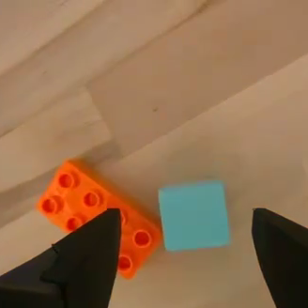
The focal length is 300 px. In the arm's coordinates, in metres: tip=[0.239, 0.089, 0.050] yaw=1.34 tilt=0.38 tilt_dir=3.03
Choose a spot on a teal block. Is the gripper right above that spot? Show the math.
Teal block: pixel (194, 215)
Where the gripper would land: (180, 214)
Gap right in the image ~ 0.007 m
Gap up in the image ~ 0.000 m
Image right, in the arm's axes = (cos(yaw), sin(yaw)) = (cos(1.34), sin(1.34)) = (0.229, 0.973)
Image up, in the arm's axes = (-sin(yaw), cos(yaw)) = (-0.973, 0.229)
Move = gap right * image right + gap up * image up = 0.007 * (0.229, 0.973) + 0.000 * (-0.973, 0.229) = (0.002, 0.007) m
Target = tip + move = (0.239, 0.089) + (0.002, 0.007) = (0.241, 0.096) m
Length of the move = sqrt(0.002**2 + 0.007**2) = 0.007 m
Lined up (within 0.02 m)? 0.007 < 0.02, so yes
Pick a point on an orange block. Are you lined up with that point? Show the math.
Orange block: pixel (80, 203)
Where the gripper would land: (180, 214)
Gap right in the image ~ -0.051 m
Gap up in the image ~ 0.004 m
Image right, in the arm's axes = (cos(yaw), sin(yaw)) = (cos(1.34), sin(1.34)) = (0.229, 0.973)
Image up, in the arm's axes = (-sin(yaw), cos(yaw)) = (-0.973, 0.229)
Move = gap right * image right + gap up * image up = -0.051 * (0.229, 0.973) + 0.004 * (-0.973, 0.229) = (-0.016, -0.049) m
Target = tip + move = (0.239, 0.089) + (-0.016, -0.049) = (0.223, 0.040) m
Length of the move = sqrt((-0.016)**2 + (-0.049)**2) = 0.052 m
Lined up (within 0.02 m)? 0.052 >= 0.02, so no
